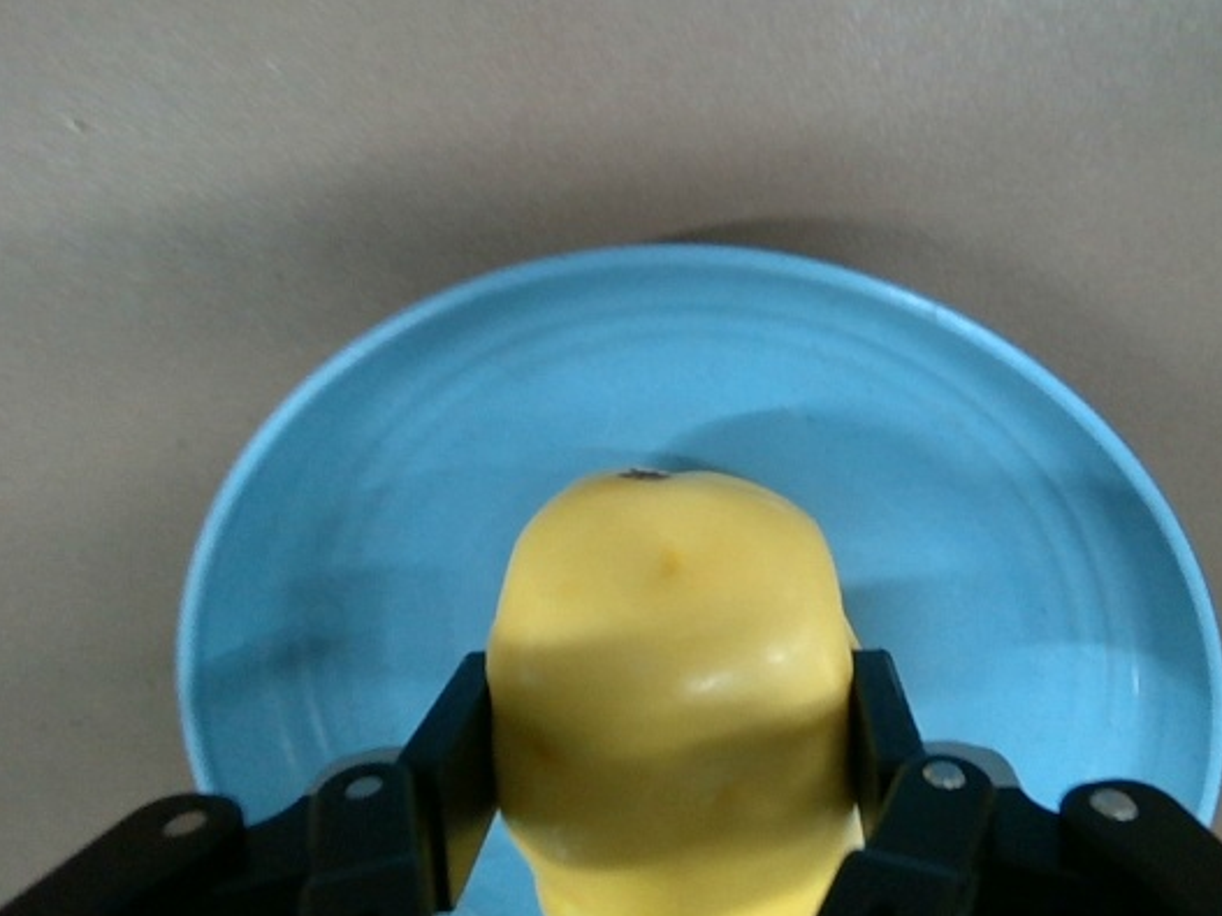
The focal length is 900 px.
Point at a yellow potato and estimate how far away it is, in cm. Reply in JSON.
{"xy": [668, 655], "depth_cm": 13.2}
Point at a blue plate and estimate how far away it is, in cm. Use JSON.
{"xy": [1007, 550], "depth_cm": 17.0}
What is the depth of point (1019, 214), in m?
0.163
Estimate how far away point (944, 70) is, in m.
0.157
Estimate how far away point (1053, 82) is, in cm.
15.6
